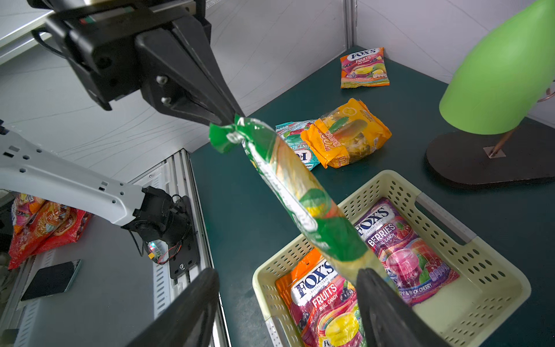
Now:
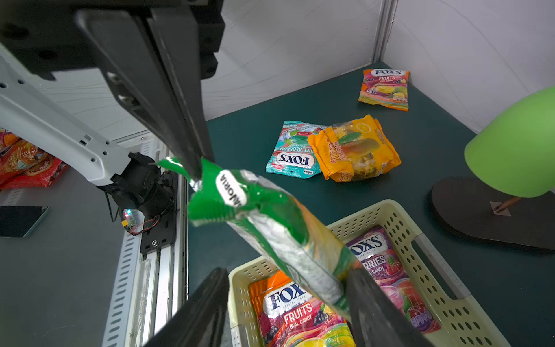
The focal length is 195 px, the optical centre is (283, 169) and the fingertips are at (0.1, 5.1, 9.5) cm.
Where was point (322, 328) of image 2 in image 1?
[349, 303]
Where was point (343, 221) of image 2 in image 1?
[347, 201]
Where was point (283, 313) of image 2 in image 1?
[311, 298]
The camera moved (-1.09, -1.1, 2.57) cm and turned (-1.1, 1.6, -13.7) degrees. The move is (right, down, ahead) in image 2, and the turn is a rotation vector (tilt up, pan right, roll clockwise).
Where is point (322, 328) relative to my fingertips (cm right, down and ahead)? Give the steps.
Same point in image 1: (349, 303)
Lens distortion: small
With the camera's turn undone = (349, 303) rotated by (1.1, -1.6, 13.7) degrees = (310, 308)
Parallax in y = 308 - 328 = -20 px
Pixels from centre = 308 - 169 = 139 px
Depth = (focal length * move down - pixels from centre * move ahead) / parallax = (195 * (-1.1) - 139 * 2.57) / (-20) = (-214.5 - 357.23) / (-20) = -571.73 / (-20) = 28.6 cm
Right of the camera ≈ 5.7 cm
Down from the camera ≈ 21.8 cm
Offset = (right, down, depth) - fingertips = (5.7, 21.8, 28.6) - (0.1, 5.1, 9.5) = (5.6, 16.7, 19.1) cm
Between the fingers? no
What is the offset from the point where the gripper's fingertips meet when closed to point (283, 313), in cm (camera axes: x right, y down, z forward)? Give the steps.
Same point in image 1: (311, 298)
Lens distortion: small
With the camera's turn undone = (311, 298) rotated by (1.1, -1.6, 13.7) degrees = (275, 295)
Parallax in y = 295 - 313 = -18 px
Pixels from centre = 295 - 169 = 126 px
Depth = (focal length * move down - pixels from centre * move ahead) / parallax = (195 * (-1.1) - 126 * 2.57) / (-18) = (-214.5 - 323.82) / (-18) = -538.32 / (-18) = 29.9 cm
Right of the camera ≈ 0.0 cm
Down from the camera ≈ 20.6 cm
Offset = (right, down, depth) - fingertips = (0.0, 20.6, 29.9) - (0.1, 5.1, 9.5) = (-0.1, 15.5, 20.4) cm
Between the fingers? no
